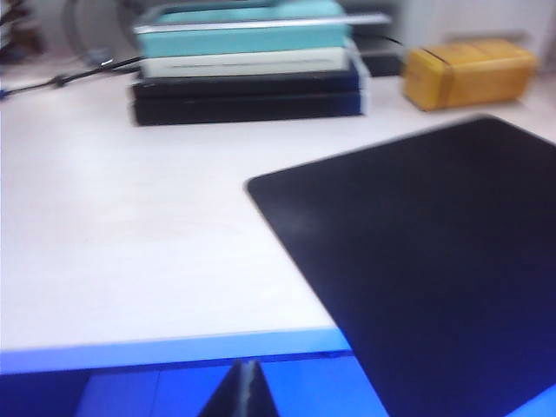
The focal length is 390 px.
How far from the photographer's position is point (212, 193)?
0.378 metres

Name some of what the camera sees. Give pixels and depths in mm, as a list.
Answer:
- black mat (434, 261): 288 mm

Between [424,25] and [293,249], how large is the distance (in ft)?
1.356

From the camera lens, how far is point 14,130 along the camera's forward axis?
515 mm

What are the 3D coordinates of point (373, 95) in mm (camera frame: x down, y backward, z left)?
(-159, -552, -122)

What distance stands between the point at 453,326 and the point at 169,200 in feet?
0.857

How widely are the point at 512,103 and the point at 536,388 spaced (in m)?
0.410

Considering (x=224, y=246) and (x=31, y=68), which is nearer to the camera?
(x=224, y=246)

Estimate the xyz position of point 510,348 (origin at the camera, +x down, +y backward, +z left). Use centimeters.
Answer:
(8.1, -23.0, -13.0)

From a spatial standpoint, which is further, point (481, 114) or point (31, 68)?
point (31, 68)

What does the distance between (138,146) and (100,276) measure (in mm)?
210

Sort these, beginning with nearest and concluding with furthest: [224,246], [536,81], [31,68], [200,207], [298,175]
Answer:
[224,246], [200,207], [298,175], [536,81], [31,68]

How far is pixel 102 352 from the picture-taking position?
9.61 inches

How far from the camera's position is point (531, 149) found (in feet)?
1.333

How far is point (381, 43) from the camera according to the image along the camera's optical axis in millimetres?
706

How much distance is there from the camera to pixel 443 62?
1.535 ft

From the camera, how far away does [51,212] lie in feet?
1.201

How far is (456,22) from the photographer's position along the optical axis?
1.768ft
